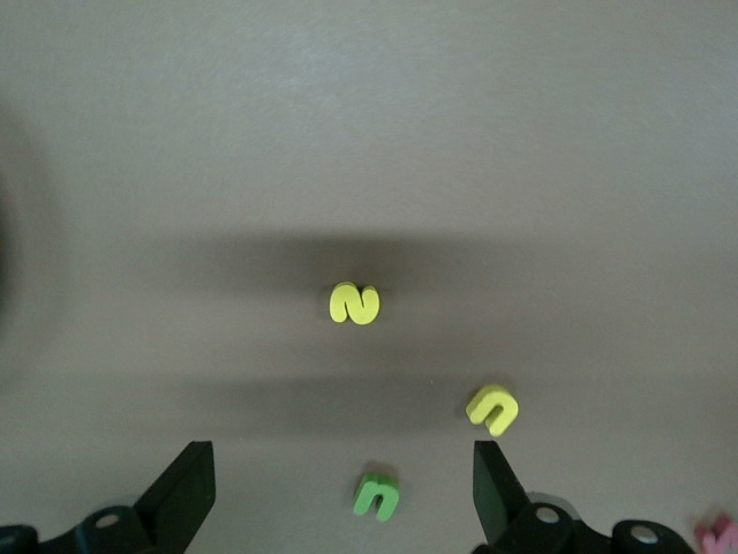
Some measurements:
Could you estimate how far point (407, 38) is from the camera?
Answer: 0.201 meters
Straight-line distance, point (66, 301) to point (407, 38)?
Answer: 0.207 meters
Check: point (120, 496) nearer than 0.1 meters to camera?
Answer: no
How much distance separates the camera from point (66, 301)?
Answer: 0.220 meters
How far do you reckon point (230, 424) is from point (471, 503)?
Answer: 0.151 meters
Check: point (471, 503) nearer than 0.47 meters to camera?
Answer: yes
